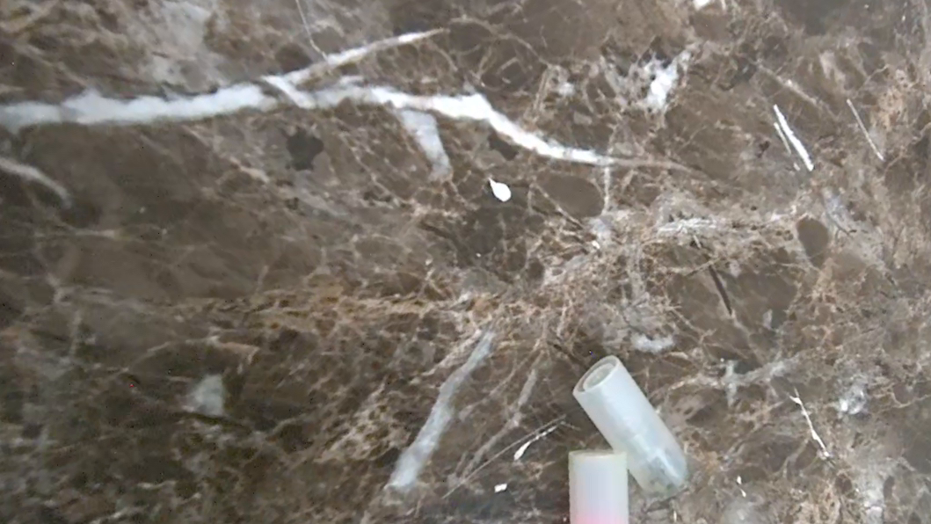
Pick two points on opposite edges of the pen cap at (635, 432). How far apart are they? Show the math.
Physical size ≈ 3.8 cm
Edges: (590, 368), (677, 490)
Size in pixels = sqrt((677 - 590)^2 + (490 - 368)^2) = 150 px
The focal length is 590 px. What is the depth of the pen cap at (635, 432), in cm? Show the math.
Depth = focal length * physical size / size in pixels = 590 * 3.8 / 150 = 14.9 cm
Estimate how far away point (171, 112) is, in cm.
12.8
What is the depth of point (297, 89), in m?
0.140
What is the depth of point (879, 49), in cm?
24.6
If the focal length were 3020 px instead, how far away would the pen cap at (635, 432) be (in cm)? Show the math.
Depth = focal length * physical size / size in pixels = 3020 * 3.8 / 150 = 76.5 cm
